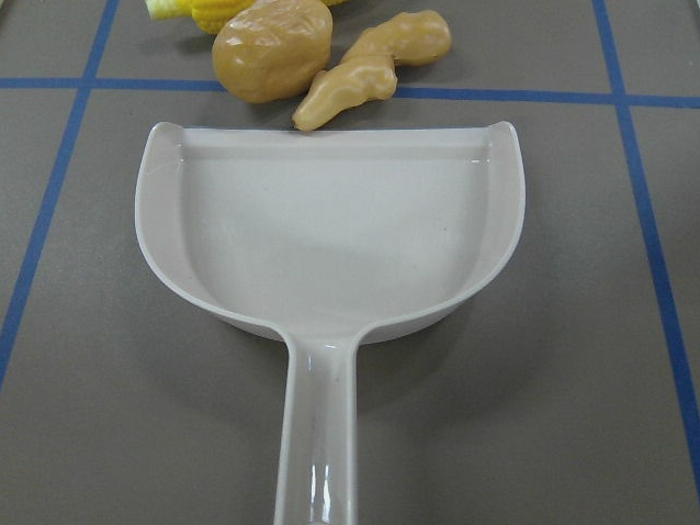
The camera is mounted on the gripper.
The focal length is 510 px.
[INFO] point x=139, y=28 depth estimate: 15.8 in
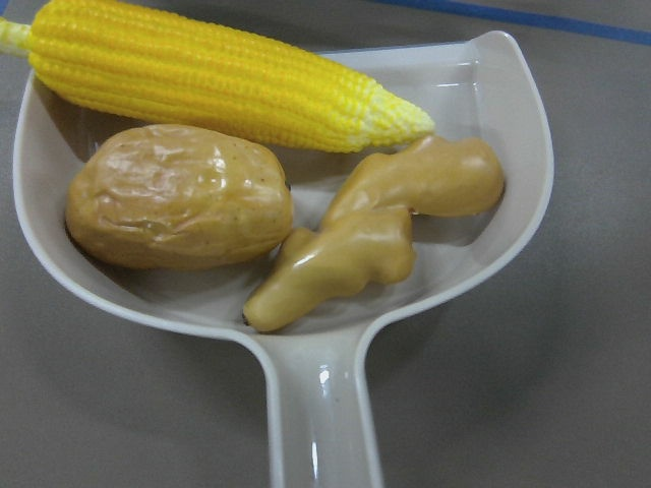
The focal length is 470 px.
[INFO] point x=150, y=308 depth estimate: 8.2 in
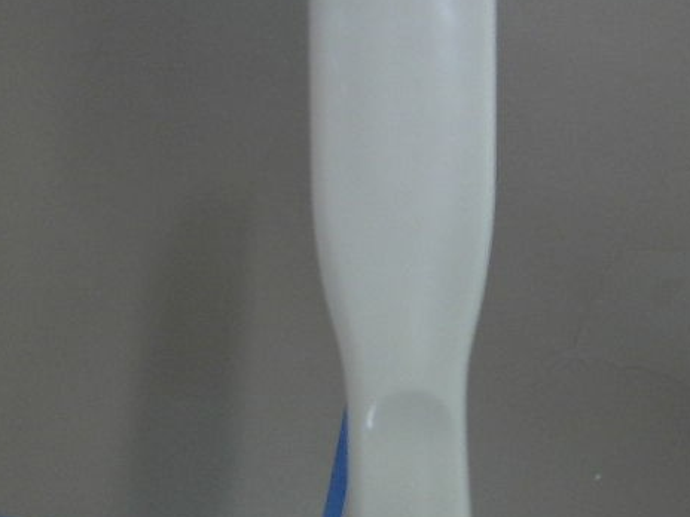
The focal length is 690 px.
[INFO] point x=393, y=299 depth estimate: 4.8 in
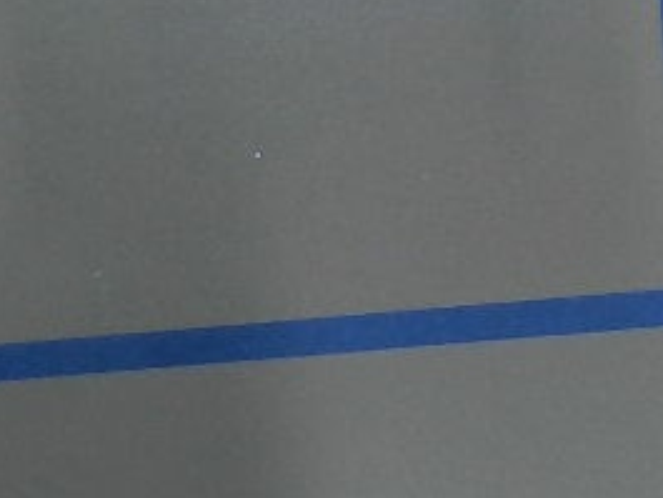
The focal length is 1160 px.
[INFO] point x=138, y=301 depth estimate: 12.2 in
